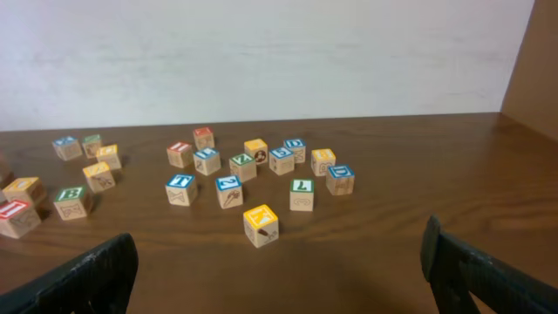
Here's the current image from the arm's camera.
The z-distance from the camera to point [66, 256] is 308 millimeters.
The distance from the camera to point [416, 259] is 295 millimeters.
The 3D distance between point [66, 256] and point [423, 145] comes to 557 millimeters.
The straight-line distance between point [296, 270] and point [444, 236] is 225 millimeters.
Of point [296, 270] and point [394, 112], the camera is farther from point [394, 112].
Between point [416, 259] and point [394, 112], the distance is 422 millimeters.
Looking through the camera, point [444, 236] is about 84 millimeters away.
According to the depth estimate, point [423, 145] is 516 millimeters from the camera.
